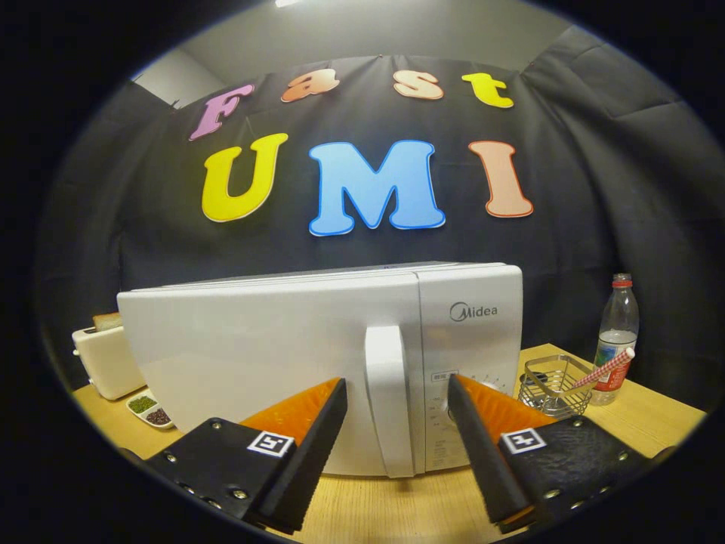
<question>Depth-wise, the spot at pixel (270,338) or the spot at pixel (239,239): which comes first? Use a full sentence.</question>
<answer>In this photo, of the spot at pixel (270,338) and the spot at pixel (239,239), the one closer to the camera is the spot at pixel (270,338).</answer>
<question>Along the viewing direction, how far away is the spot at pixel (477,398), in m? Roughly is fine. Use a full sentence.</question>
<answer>The range from the camera to the spot at pixel (477,398) is 0.10 m.</answer>
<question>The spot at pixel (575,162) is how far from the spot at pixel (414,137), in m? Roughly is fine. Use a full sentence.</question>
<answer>From the spot at pixel (414,137) to the spot at pixel (575,162) it is 0.56 m.</answer>
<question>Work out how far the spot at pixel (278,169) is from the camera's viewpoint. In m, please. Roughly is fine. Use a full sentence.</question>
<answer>The scene depth at the spot at pixel (278,169) is 0.63 m.</answer>
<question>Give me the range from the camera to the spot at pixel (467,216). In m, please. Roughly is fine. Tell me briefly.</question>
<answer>The spot at pixel (467,216) sits 0.58 m from the camera.</answer>
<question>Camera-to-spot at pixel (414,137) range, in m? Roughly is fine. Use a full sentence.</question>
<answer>The spot at pixel (414,137) has a depth from the camera of 0.60 m.</answer>
